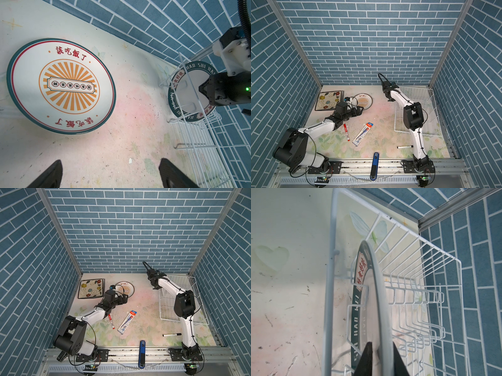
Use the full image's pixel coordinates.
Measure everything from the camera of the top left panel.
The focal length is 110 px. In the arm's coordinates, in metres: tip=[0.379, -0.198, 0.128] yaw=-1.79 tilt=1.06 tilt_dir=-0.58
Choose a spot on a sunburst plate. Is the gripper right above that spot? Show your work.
Sunburst plate: pixel (61, 86)
Where the gripper would land: (73, 164)
Gap right in the picture ≈ -0.046 m
Gap up in the picture ≈ 0.135 m
Picture right, in the arm's axes = (cos(yaw), sin(yaw)) = (cos(-1.79), sin(-1.79)) = (-0.217, -0.976)
Picture up, in the arm's axes = (-sin(yaw), cos(yaw)) = (0.976, -0.217)
Move = gap right · picture right + gap up · picture up = -0.046 · (-0.217, -0.976) + 0.135 · (0.976, -0.217) = (0.142, 0.016) m
Target = tip + move = (0.379, -0.198) + (0.142, 0.016) = (0.521, -0.182) m
Length of the move = √(0.142² + 0.016²) = 0.143 m
Lined up (within 0.02 m)? 0.143 ≥ 0.02, so no
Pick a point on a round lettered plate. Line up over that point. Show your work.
Round lettered plate: pixel (183, 96)
Where the gripper would land: (73, 164)
Gap right in the picture ≈ 0.332 m
Gap up in the picture ≈ 0.192 m
Picture right, in the arm's axes = (cos(yaw), sin(yaw)) = (cos(-1.79), sin(-1.79)) = (-0.217, -0.976)
Picture up, in the arm's axes = (-sin(yaw), cos(yaw)) = (0.976, -0.217)
Move = gap right · picture right + gap up · picture up = 0.332 · (-0.217, -0.976) + 0.192 · (0.976, -0.217) = (0.115, -0.366) m
Target = tip + move = (0.379, -0.198) + (0.115, -0.366) = (0.494, -0.564) m
Length of the move = √(0.115² + (-0.366)²) = 0.384 m
Already lined up (within 0.02 m)? 0.384 ≥ 0.02, so no
